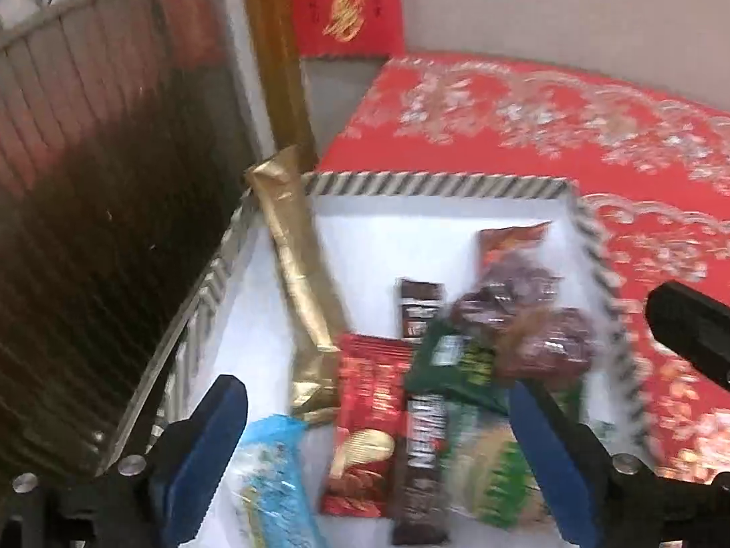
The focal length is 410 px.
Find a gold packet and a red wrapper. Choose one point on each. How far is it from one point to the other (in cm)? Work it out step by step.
Gold packet: pixel (311, 298), depth ≈ 20.5 cm
Red wrapper: pixel (374, 364), depth ≈ 19.0 cm
Gap across the image ≈ 4.4 cm
Depth gap = 20.5 - 19.0 = 1.5 cm
Total distance = √(gap across the image² + depth gap²) = √(4.4² + 1.5²) = 4.6 cm
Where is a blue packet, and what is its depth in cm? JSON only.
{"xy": [273, 512], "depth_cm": 14.5}
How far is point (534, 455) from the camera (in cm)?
9.0
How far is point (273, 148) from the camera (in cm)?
63.6
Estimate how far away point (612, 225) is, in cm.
28.0
